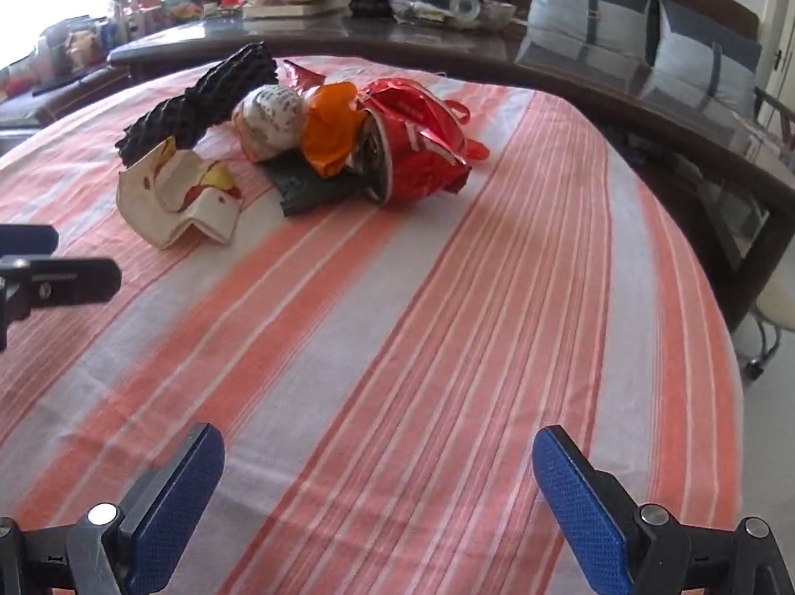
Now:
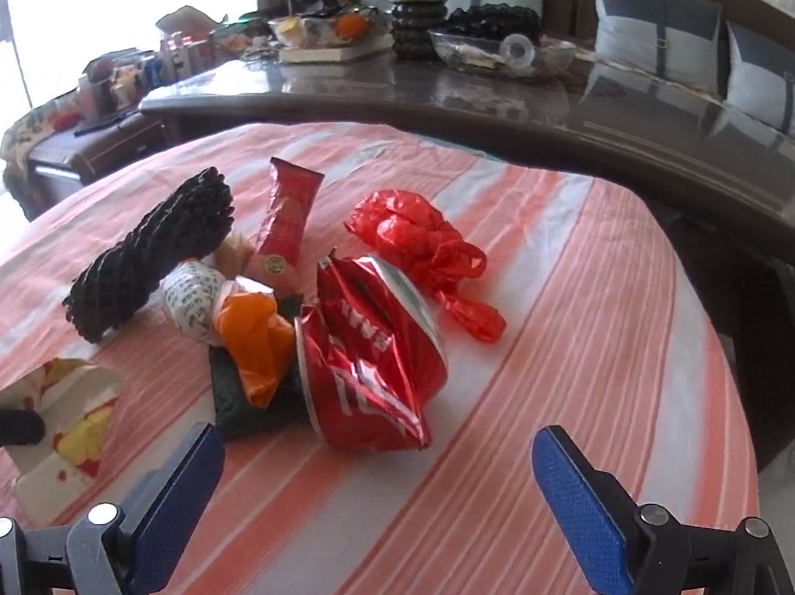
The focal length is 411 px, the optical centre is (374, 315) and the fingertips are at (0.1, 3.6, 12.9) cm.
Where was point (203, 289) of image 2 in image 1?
[293, 90]
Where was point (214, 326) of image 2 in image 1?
[303, 110]
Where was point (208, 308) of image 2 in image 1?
[299, 98]
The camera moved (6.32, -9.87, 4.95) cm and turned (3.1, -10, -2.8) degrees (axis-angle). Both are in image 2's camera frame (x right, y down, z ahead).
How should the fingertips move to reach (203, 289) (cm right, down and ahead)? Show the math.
Match in image 1: (293, 90)
Lens distortion: noticeable, but triangulation still works here
Without the rotation = (293, 90) rotated by (-3.1, 10, 2.8) degrees = (377, 120)
Parallax in x = 377 − 203 = 174 px
Pixels from centre = 377 − 374 = 3 px
Depth = (focal length × move right − pixels from centre × move ahead) ÷ parallax = (411 × 6.32 − 3 × 4.95) ÷ 174 = (2597.52 − 14.85) ÷ 174 = 2582.67 ÷ 174 = 14.8 cm
Right of the camera ≈ -6.6 cm
Down from the camera ≈ -1.0 cm
Offset = (right, down, depth) − fingertips = (-6.6, -1.0, 14.8) − (0.1, 3.6, 12.9) = (-6.7, -4.6, 1.9) cm
Between the fingers? no
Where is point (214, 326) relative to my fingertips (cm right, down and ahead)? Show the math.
Match in image 1: (303, 110)
Lens distortion: too large to triangulate
Depth by eye ≈ 14.8 cm
Right of the camera ≈ -6.1 cm
Down from the camera ≈ 0.4 cm
Offset = (right, down, depth) − fingertips = (-6.1, 0.4, 14.8) − (0.1, 3.6, 12.9) = (-6.2, -3.2, 1.9) cm
Between the fingers? no
